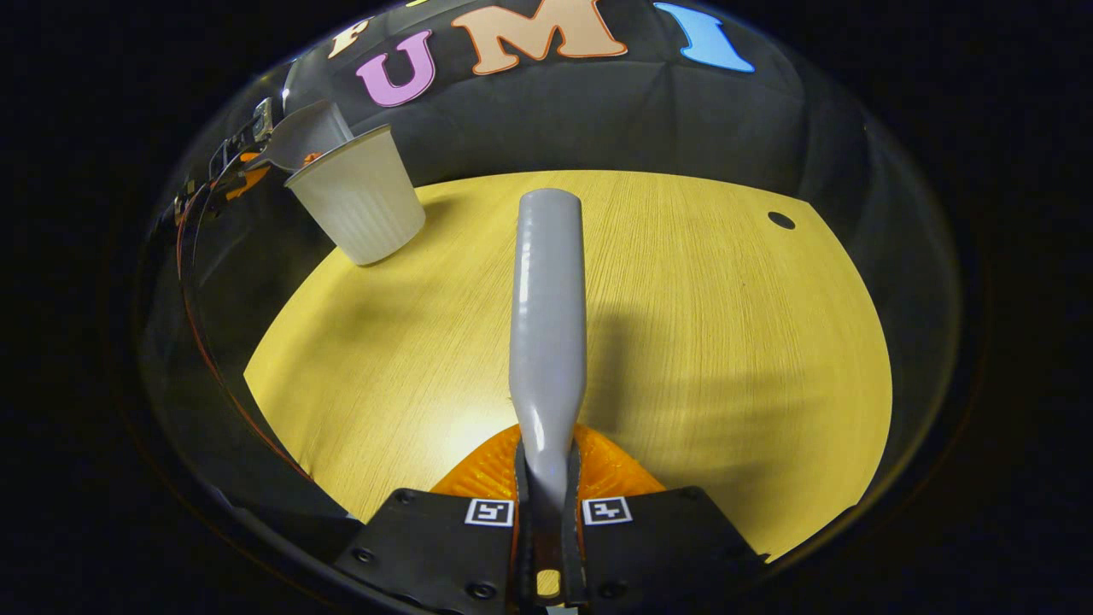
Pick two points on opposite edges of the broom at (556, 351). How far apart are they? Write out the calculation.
True size ≈ 3.1 cm
Endpoints: (510, 351), (586, 351)
Size in the image = 586 − 510 = 76 px
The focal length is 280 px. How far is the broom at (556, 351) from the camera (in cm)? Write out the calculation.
Distance from the camera = focal length × true size / size in the image = 280 × 3.1 / 76 = 11.4 cm
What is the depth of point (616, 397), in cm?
17.2
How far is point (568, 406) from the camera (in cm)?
10.6
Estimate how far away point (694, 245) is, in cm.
23.3
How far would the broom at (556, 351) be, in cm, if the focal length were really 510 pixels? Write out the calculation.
Distance from the camera = focal length × true size / size in the image = 510 × 3.1 / 76 = 20.8 cm
